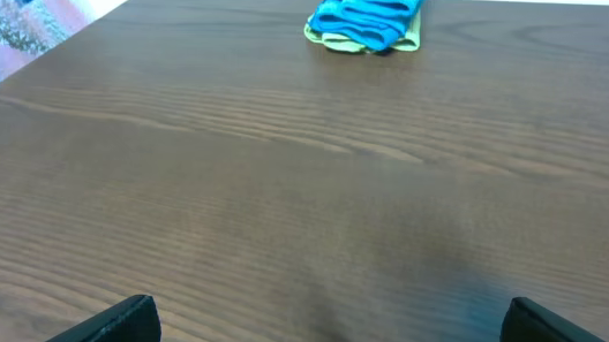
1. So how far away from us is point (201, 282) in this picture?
25.1 cm.
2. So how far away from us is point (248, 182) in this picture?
31.2 cm.
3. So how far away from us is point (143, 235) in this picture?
28.5 cm.
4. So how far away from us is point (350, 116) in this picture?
35.9 cm.
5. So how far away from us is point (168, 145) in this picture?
35.7 cm.
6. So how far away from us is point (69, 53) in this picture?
51.9 cm.
